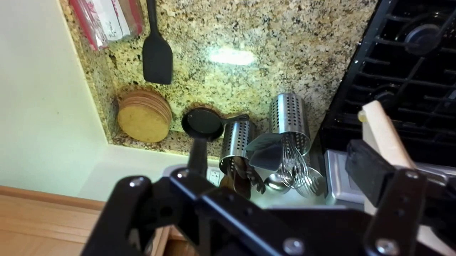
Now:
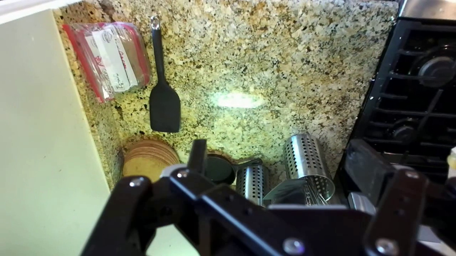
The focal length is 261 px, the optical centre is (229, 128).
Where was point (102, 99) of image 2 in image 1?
[95, 47]
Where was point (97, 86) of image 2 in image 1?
[90, 34]
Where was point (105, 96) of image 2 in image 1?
[99, 44]
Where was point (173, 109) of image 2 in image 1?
[166, 61]
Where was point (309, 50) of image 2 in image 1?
[300, 9]
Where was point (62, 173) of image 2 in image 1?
[59, 116]
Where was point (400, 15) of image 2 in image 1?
out of view
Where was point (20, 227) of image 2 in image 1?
[23, 160]
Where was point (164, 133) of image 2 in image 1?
[157, 85]
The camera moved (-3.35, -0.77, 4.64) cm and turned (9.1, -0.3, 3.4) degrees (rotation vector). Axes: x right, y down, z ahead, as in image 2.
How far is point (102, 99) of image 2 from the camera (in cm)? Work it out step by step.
Match in image 1: (95, 47)
Lens distortion: small
With the camera's turn undone = (95, 47) rotated by (-9.1, 0.3, -3.4) degrees = (98, 98)
Disparity in x = 98 − 102 = -4 px, too small to triangulate
Estimated depth ≈ 71.0 cm
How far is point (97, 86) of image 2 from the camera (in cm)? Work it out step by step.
Match in image 1: (90, 34)
Lens distortion: small
With the camera's turn undone = (90, 34) rotated by (-9.1, 0.3, -3.4) degrees = (93, 87)
Disparity in x = 93 − 97 = -4 px, too small to triangulate
Estimated depth ≈ 68.2 cm
